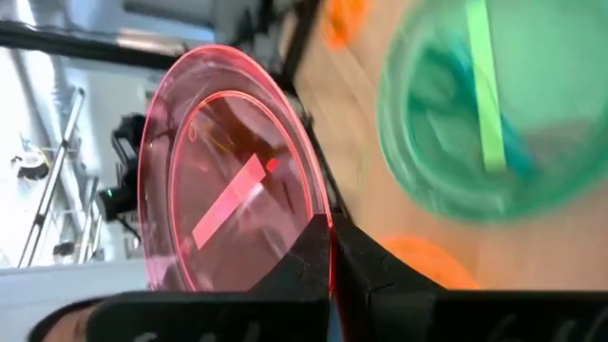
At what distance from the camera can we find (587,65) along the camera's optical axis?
13.5 cm

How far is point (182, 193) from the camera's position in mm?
195

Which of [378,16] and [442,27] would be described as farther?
[378,16]

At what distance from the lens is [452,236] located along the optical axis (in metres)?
0.199

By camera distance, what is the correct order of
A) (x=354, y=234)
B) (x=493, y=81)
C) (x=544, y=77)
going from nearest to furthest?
1. (x=354, y=234)
2. (x=544, y=77)
3. (x=493, y=81)

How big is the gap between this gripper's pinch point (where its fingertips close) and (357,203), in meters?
0.449

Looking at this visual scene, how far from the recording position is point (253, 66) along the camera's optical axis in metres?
0.139

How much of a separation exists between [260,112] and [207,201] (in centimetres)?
6.7

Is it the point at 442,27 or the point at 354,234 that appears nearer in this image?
the point at 354,234

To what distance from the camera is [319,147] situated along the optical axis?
686mm

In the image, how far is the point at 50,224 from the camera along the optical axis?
3.402 meters

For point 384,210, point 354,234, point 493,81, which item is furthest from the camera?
point 384,210

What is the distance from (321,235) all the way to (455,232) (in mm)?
146

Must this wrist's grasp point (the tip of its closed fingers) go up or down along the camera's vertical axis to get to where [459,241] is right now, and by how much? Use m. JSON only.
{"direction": "down", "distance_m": 0.025}

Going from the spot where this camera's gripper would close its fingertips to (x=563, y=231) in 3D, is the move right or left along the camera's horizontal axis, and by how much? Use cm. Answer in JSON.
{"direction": "right", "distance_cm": 11.3}

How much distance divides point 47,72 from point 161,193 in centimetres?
443.7

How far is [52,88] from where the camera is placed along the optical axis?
350.4 centimetres

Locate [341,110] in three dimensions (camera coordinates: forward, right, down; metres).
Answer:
(0.604, 0.079, -0.123)

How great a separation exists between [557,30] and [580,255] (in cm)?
10.5

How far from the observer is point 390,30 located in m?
0.475

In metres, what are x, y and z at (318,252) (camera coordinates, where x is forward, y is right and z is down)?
(0.076, 0.004, 0.019)

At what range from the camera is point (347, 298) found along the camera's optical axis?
0.077m

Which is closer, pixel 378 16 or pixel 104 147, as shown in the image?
pixel 378 16

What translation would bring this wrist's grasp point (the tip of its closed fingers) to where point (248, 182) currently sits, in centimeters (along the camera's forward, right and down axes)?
(4.8, -3.8, -1.4)

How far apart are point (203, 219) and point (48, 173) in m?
4.324

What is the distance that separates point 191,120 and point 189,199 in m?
0.048

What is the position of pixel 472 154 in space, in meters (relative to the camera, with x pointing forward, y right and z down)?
(0.186, 0.104, -0.012)
